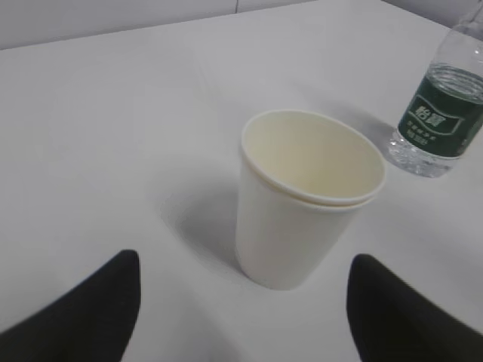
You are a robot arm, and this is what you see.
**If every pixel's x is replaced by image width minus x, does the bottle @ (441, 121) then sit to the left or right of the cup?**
left

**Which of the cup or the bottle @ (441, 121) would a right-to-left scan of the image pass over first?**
the bottle

